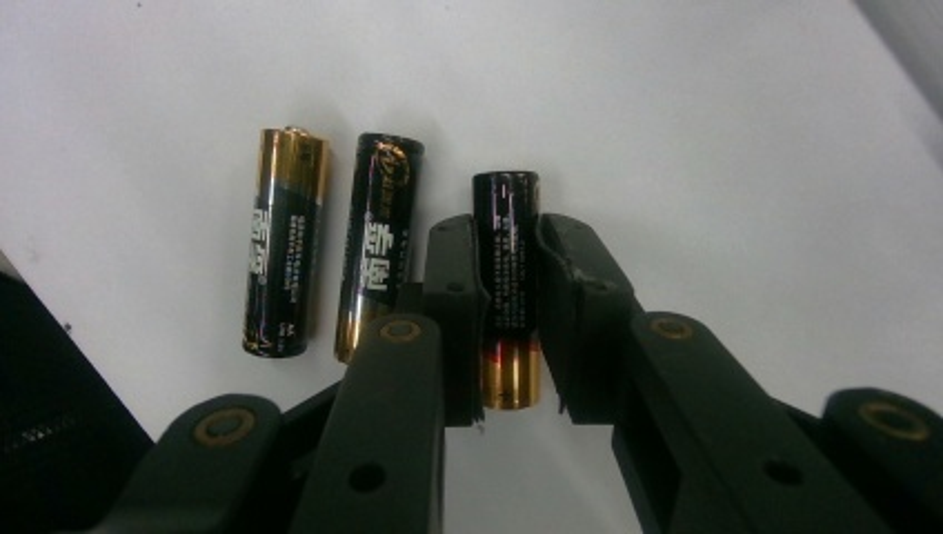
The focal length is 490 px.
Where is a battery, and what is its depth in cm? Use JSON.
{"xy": [292, 150], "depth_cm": 10.1}
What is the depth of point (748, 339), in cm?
10.8
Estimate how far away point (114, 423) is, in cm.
17.9
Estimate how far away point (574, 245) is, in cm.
8.4
